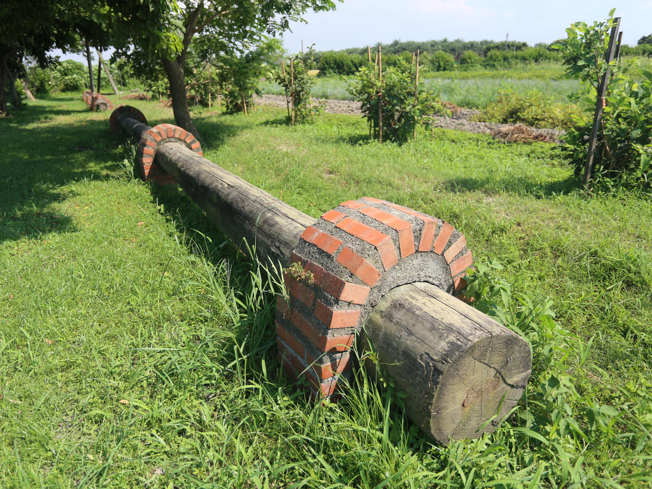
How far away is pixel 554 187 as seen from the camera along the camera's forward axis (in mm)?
4610

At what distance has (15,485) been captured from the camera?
1430 mm

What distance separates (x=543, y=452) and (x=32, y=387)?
243cm

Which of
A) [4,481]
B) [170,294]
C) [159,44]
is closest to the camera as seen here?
[4,481]

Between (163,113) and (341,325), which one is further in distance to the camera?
(163,113)

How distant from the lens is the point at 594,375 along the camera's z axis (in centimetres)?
207

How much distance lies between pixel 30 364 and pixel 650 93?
5.83 m

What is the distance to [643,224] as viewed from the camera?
133 inches

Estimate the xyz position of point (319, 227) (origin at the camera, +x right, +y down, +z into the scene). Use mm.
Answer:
(-34, -84, 1879)

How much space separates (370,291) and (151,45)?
16.8 feet

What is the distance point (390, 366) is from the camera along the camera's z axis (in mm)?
1580

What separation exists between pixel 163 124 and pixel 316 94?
14.3m

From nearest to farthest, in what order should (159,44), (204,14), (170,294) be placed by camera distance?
(170,294) < (159,44) < (204,14)

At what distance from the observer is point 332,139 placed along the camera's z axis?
26.2 ft

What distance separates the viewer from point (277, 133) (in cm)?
856

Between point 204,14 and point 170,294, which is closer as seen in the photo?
point 170,294

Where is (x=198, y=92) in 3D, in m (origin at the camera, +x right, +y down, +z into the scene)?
(-4.93, -5.88, 14.61)

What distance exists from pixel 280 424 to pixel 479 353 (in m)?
0.92

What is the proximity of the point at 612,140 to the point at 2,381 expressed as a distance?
18.6 feet

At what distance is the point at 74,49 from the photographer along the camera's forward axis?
15719 mm

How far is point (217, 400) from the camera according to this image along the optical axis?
1910mm

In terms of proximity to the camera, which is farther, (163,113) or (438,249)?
(163,113)

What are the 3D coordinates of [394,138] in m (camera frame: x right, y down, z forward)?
(1.40, -2.16, 7.89)
